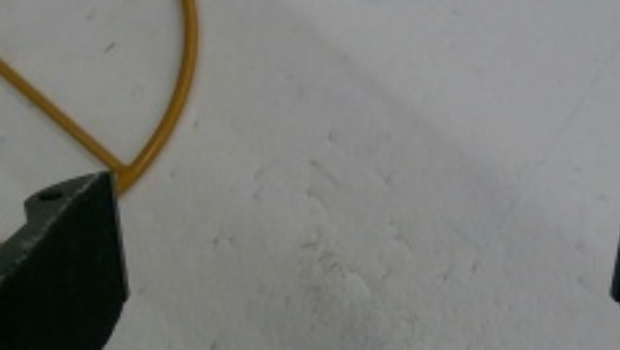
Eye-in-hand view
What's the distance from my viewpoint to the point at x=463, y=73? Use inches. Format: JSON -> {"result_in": 8.6}
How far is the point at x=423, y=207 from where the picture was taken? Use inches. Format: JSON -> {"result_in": 7.9}
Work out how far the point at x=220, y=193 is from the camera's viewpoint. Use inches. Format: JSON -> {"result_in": 7.7}
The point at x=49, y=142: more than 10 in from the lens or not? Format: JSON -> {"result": false}
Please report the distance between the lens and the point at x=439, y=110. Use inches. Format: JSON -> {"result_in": 8.3}
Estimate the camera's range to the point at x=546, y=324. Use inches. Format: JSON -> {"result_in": 7.6}
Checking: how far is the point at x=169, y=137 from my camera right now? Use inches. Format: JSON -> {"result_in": 7.8}
